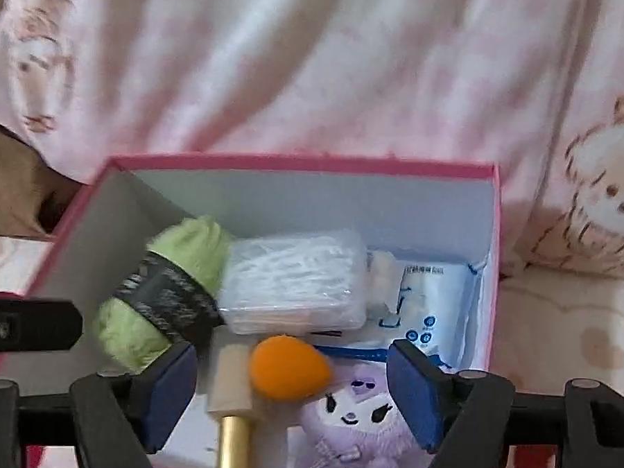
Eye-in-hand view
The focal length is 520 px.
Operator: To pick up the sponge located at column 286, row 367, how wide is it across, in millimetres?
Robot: Close to 49 millimetres.
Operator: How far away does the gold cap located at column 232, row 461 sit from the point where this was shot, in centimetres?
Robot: It's about 29.3 centimetres away.
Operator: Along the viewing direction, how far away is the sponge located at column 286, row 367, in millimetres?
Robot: About 307 millimetres.
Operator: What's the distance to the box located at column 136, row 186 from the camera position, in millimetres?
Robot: The depth is 410 millimetres.
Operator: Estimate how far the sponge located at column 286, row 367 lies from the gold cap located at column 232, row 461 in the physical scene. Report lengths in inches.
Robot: Looks like 2.6 inches.
